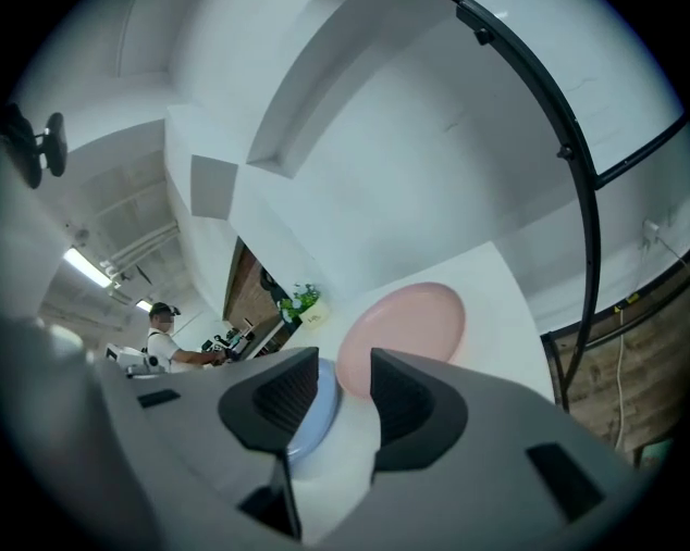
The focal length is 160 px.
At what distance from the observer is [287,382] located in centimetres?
7.4

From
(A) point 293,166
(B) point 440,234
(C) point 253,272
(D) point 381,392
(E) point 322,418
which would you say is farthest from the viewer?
(C) point 253,272

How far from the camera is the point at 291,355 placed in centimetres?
8.9

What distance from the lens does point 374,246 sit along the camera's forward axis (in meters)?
0.68

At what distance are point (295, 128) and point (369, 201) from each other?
1.437 feet

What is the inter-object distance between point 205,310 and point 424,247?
528.8cm

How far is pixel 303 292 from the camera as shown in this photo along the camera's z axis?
0.60 m

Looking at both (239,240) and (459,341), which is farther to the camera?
(239,240)

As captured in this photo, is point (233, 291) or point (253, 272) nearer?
point (253, 272)

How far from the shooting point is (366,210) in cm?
60.8

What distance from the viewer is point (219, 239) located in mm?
1163

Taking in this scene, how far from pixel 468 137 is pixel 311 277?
0.74 m

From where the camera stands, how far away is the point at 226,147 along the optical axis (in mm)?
499

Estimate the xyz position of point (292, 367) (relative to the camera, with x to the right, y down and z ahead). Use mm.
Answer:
(-27, 48, 77)

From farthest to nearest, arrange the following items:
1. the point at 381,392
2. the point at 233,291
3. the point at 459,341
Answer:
1. the point at 233,291
2. the point at 459,341
3. the point at 381,392

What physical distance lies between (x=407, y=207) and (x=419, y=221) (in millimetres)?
66

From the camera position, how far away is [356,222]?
0.66 m

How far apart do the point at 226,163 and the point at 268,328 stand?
1.45 metres

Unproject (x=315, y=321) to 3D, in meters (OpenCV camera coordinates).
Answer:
(-0.114, 0.175, 0.616)

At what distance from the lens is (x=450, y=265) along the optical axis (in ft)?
1.21

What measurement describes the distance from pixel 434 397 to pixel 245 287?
212.9 cm

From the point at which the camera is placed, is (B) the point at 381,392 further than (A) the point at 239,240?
No

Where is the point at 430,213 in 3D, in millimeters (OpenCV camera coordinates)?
(289, -209, 502)
